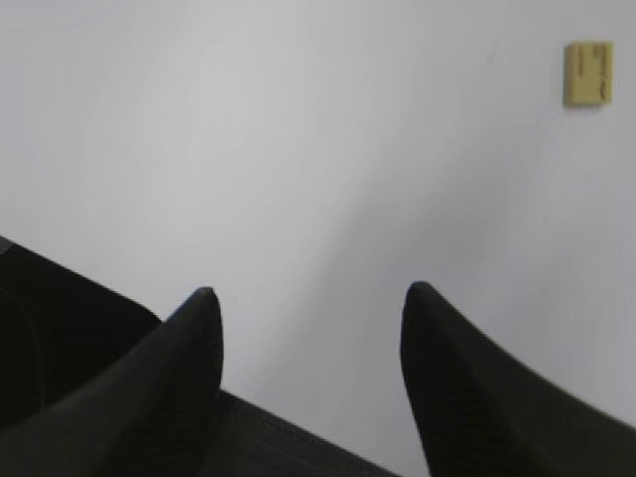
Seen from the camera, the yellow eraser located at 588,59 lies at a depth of 25.4 cm.
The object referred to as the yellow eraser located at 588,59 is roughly 3.2 cm long.
